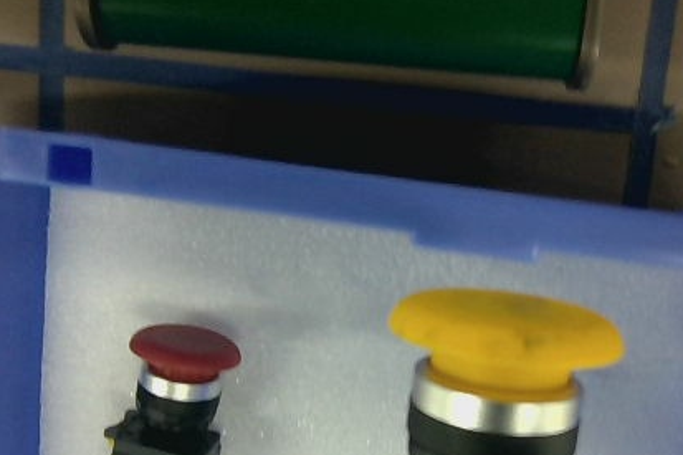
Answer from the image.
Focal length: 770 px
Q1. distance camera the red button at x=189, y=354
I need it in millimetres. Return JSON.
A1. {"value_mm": 268}

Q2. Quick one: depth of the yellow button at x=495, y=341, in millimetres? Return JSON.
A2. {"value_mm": 124}

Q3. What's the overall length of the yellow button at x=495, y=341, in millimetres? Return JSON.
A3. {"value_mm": 39}

